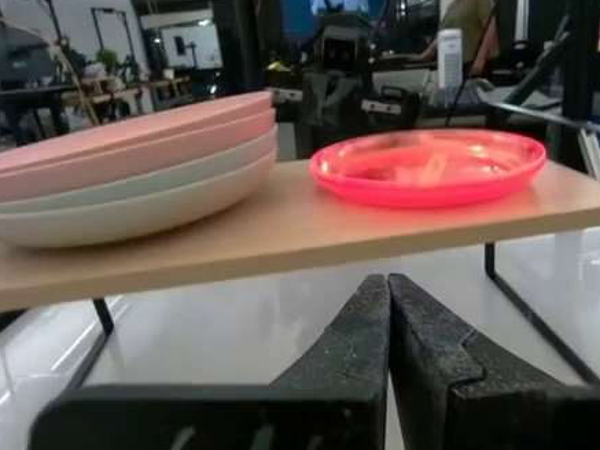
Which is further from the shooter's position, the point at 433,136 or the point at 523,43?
the point at 523,43

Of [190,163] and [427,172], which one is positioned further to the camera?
[427,172]

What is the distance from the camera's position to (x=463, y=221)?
22.7 centimetres

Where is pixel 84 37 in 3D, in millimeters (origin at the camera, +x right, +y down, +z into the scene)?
(-1860, -1633, 4070)

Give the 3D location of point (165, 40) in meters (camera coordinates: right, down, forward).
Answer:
(-1.205, -1.676, 4.169)

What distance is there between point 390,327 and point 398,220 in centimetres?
16.6

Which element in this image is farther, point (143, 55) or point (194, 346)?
point (143, 55)

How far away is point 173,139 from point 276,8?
86.3 cm

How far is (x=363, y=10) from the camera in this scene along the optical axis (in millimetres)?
1218

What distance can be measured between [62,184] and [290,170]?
194 millimetres

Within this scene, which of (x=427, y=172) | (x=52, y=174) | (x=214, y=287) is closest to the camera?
(x=52, y=174)

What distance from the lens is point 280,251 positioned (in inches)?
8.78

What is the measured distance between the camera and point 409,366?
0.079m

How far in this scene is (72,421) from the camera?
3.7 centimetres

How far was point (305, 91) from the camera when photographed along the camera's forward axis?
540 mm

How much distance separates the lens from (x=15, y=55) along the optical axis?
11.418 feet

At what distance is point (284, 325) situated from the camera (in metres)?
0.418

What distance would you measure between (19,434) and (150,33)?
4.378m

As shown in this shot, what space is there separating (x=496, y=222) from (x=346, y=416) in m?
0.212

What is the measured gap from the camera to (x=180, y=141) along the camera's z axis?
22.5 cm

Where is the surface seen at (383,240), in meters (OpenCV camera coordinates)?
(0.043, 0.008, 0.223)

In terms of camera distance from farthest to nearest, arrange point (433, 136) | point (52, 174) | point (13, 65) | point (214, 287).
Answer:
point (13, 65) → point (214, 287) → point (433, 136) → point (52, 174)

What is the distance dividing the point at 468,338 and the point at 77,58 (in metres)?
4.199
